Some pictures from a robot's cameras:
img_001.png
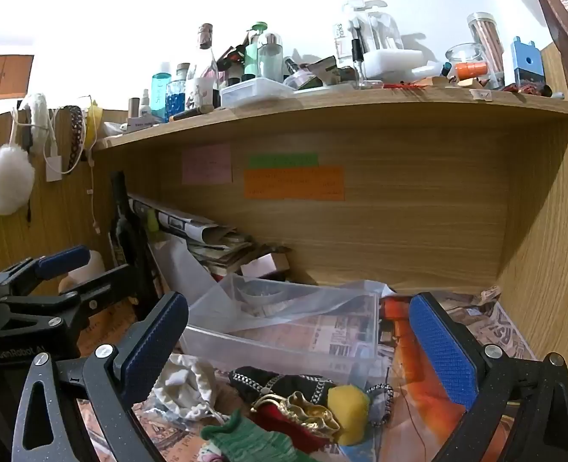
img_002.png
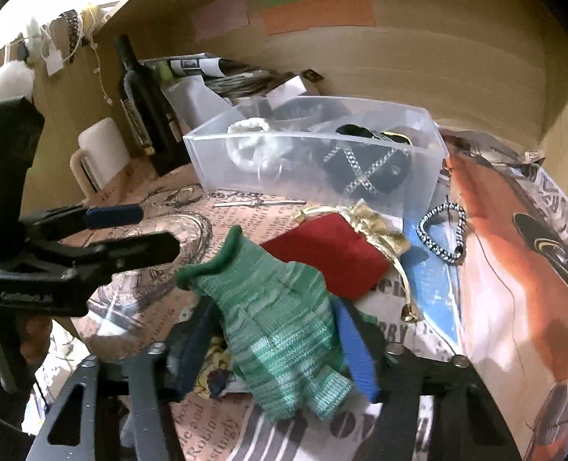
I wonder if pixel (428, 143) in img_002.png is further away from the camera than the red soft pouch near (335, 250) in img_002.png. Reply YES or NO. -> YES
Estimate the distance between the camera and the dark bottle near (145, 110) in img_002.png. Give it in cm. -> about 29.1 cm
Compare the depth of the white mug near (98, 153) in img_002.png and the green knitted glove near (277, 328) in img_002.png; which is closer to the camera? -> the green knitted glove
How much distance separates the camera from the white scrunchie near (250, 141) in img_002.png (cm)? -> about 19.6 cm
